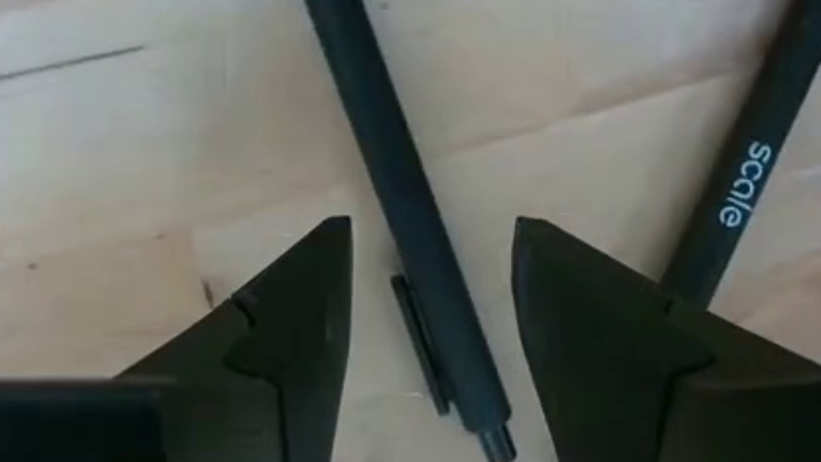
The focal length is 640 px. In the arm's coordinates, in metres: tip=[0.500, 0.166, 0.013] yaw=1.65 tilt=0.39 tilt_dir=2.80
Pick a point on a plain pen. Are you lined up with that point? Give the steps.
Plain pen: pixel (360, 113)
Spot straight below the gripper: (434, 240)
Offset right in the image ~ -0.014 m
Offset up in the image ~ 0.023 m
Image right, in the arm's axes = (cos(yaw), sin(yaw)) = (cos(1.65), sin(1.65)) = (-0.079, 0.997)
Image up, in the arm's axes = (-sin(yaw), cos(yaw)) = (-0.997, -0.079)
Move = offset right * image right + offset up * image up = -0.014 * (-0.079, 0.997) + 0.023 * (-0.997, -0.079) = (-0.022, -0.016) m
Goal = tip + move = (0.500, 0.166) + (-0.022, -0.016) = (0.478, 0.150) m
Distance to move = sqrt((-0.022)**2 + (-0.016)**2) = 0.027 m
Lined up (within 0.02 m)? 0.027 >= 0.02, so no
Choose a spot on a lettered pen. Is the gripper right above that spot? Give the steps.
Lettered pen: pixel (772, 129)
Spot straight below the gripper: (434, 240)
Offset right in the image ~ 0.071 m
Offset up in the image ~ 0.020 m
Image right, in the arm's axes = (cos(yaw), sin(yaw)) = (cos(1.65), sin(1.65)) = (-0.079, 0.997)
Image up, in the arm's axes = (-sin(yaw), cos(yaw)) = (-0.997, -0.079)
Move = offset right * image right + offset up * image up = 0.071 * (-0.079, 0.997) + 0.020 * (-0.997, -0.079) = (-0.026, 0.069) m
Goal = tip + move = (0.500, 0.166) + (-0.026, 0.069) = (0.474, 0.235) m
Distance to move = sqrt((-0.026)**2 + 0.069**2) = 0.074 m
Lined up (within 0.02 m)? 0.074 >= 0.02, so no
